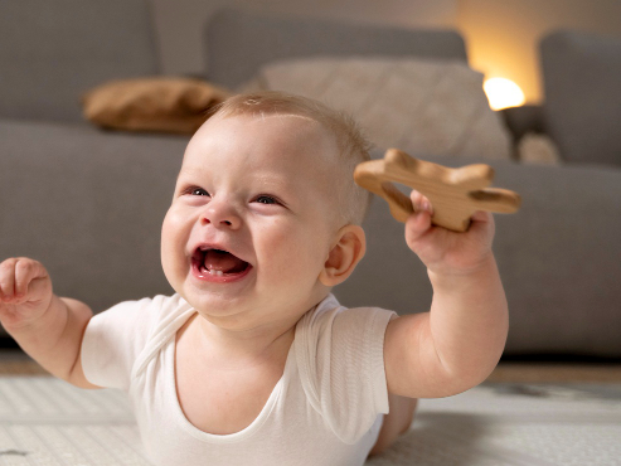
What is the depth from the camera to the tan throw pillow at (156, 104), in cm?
169.9
